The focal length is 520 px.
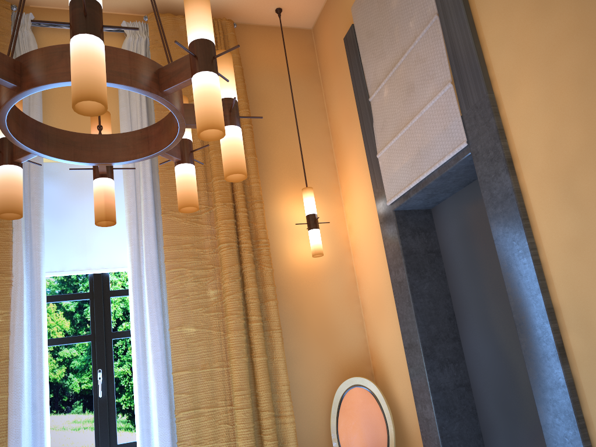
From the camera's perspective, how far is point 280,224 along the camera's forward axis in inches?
158

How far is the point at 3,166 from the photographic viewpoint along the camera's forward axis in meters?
1.99

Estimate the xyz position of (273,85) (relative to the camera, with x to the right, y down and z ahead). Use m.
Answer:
(-0.21, -1.26, 4.38)

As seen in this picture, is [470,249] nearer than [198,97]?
No

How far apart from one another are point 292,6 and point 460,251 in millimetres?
2564

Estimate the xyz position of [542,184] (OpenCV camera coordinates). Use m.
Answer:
(1.06, -0.22, 2.24)

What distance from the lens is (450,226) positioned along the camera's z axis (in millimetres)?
3297

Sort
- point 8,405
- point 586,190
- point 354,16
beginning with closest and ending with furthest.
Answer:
1. point 586,190
2. point 8,405
3. point 354,16

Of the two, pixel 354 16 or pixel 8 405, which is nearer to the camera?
pixel 8 405

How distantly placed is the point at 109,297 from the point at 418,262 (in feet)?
7.17

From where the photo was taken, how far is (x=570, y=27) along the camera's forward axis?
2.06 metres

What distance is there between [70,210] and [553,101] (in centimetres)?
321

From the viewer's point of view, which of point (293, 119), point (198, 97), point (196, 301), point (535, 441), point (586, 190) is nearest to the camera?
point (198, 97)

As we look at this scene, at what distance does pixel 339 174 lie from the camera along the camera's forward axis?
4.27 m

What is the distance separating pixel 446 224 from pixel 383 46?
1.25 meters

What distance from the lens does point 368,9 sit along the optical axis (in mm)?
3589

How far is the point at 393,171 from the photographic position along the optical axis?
334 cm

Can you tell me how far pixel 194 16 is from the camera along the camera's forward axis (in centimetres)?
165

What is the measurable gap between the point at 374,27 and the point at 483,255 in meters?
1.72

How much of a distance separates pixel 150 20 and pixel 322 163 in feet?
5.74

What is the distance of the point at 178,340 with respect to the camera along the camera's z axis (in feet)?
11.1

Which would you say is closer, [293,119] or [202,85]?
[202,85]

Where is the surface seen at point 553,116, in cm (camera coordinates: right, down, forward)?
(107, -50, 216)
